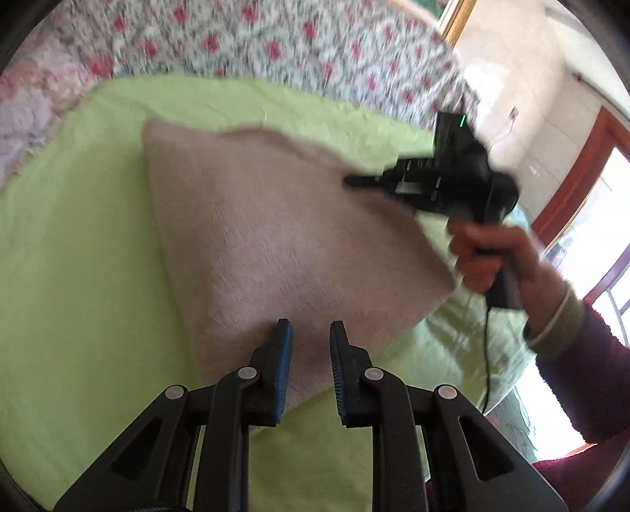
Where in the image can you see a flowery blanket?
(256, 43)

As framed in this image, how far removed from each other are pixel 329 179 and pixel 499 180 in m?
0.167

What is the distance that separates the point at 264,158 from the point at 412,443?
0.724 feet

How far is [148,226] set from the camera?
0.186m

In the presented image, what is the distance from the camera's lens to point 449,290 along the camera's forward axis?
209 millimetres

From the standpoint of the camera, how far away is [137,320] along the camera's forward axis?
13.6 centimetres

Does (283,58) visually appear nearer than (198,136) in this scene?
No

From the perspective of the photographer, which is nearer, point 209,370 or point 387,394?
point 387,394

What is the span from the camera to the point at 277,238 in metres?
0.150

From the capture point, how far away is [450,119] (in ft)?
0.631

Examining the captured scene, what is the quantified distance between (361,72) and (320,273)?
63.2 cm

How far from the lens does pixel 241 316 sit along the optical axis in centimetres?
12.0

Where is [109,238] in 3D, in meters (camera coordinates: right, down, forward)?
(-0.179, -0.024, 0.162)

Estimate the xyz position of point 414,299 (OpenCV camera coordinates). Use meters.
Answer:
(0.088, 0.029, 0.193)

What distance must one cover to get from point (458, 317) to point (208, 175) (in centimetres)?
30.0

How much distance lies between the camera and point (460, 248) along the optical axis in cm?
20.3

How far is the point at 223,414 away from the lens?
0.186ft

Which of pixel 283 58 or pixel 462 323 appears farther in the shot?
pixel 283 58
